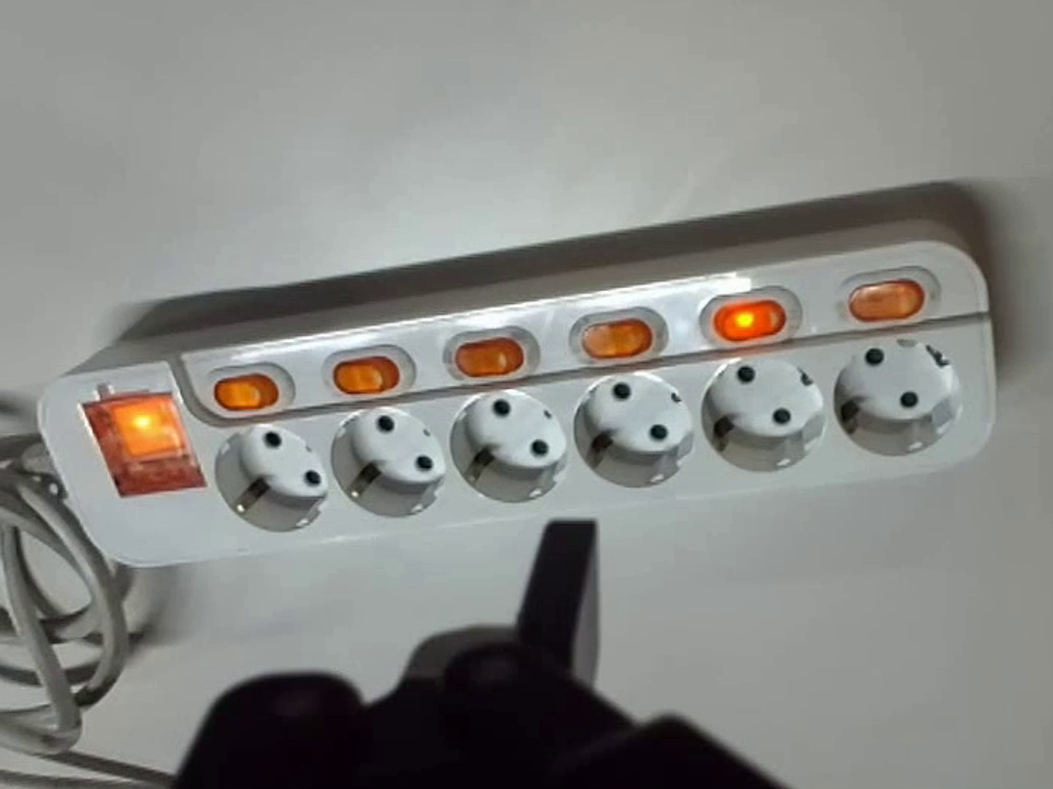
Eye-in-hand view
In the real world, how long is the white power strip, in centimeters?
I make the white power strip about 31.0 centimetres.
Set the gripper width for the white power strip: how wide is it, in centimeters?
About 7.8 centimetres.
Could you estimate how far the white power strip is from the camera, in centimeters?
Somewhere near 35.2 centimetres.
